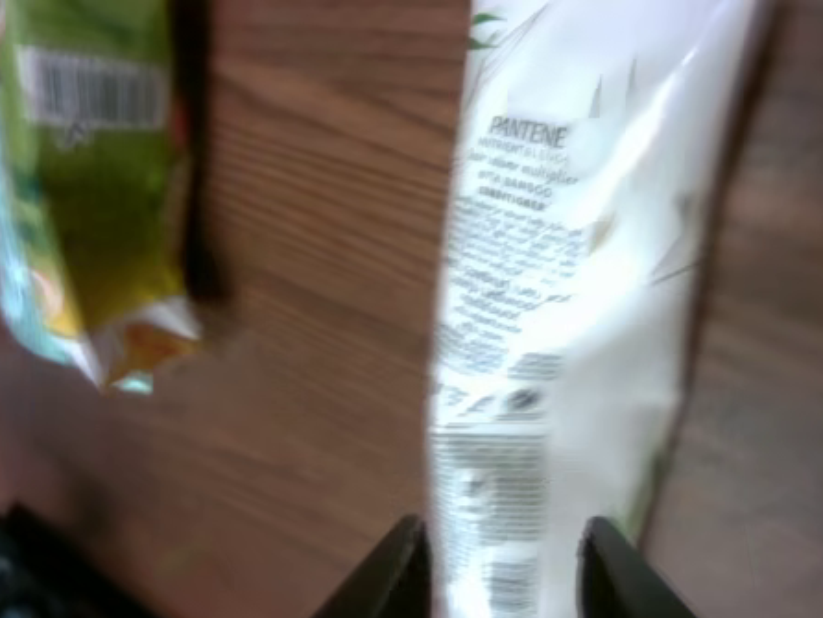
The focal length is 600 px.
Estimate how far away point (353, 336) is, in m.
0.215
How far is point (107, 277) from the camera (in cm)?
19.8
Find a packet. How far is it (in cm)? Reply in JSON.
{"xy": [604, 76], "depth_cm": 12.0}
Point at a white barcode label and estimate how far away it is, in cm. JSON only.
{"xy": [98, 93], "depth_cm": 17.4}
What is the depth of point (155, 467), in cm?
33.1
